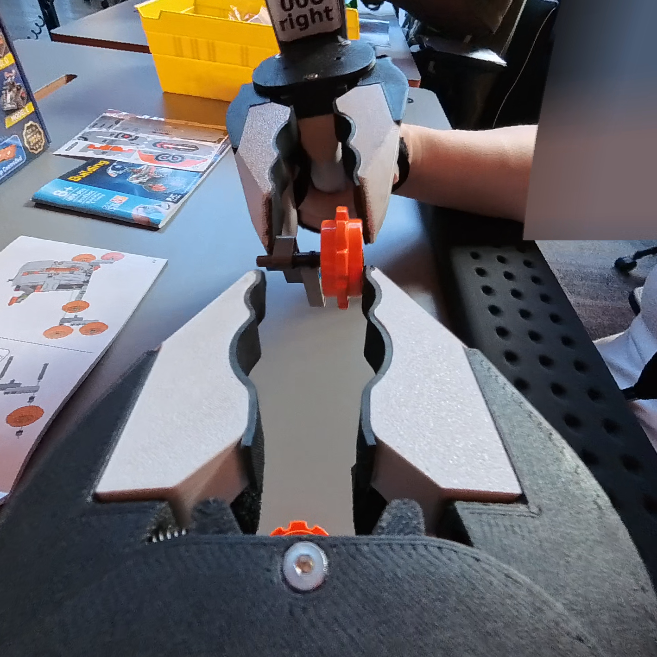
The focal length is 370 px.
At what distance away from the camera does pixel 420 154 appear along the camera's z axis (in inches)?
12.13

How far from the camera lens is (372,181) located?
15.0 cm

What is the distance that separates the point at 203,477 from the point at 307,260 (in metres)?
0.093

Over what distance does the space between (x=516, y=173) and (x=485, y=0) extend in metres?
0.832

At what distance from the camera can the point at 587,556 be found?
0.190 ft

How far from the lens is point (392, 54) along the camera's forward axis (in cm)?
83.7

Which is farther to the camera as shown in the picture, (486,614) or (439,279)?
(439,279)

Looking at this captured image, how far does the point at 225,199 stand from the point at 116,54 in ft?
1.667

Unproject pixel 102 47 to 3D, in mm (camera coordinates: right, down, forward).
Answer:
(-449, -559, 691)

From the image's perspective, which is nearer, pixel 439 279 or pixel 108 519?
pixel 108 519

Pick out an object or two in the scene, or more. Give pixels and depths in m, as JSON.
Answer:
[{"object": "yellow bin", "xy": [208, 53], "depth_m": 0.483}, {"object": "blue booklet", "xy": [122, 188], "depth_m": 0.353}, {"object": "black axle", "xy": [302, 259], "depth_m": 0.142}, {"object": "grey table", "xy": [208, 246], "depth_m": 0.320}, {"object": "black perforated mat", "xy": [546, 366], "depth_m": 0.259}, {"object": "orange wheel", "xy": [341, 258], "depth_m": 0.128}]

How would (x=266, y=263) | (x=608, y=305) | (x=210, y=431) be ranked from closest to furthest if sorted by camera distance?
(x=210, y=431)
(x=266, y=263)
(x=608, y=305)

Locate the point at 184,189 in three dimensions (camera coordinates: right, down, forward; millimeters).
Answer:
(-148, -143, 368)

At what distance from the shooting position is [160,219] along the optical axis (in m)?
0.327

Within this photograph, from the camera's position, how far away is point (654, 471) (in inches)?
8.43

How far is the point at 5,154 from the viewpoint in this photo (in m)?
0.337

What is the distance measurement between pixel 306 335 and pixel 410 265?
0.417 feet

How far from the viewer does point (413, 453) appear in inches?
2.79
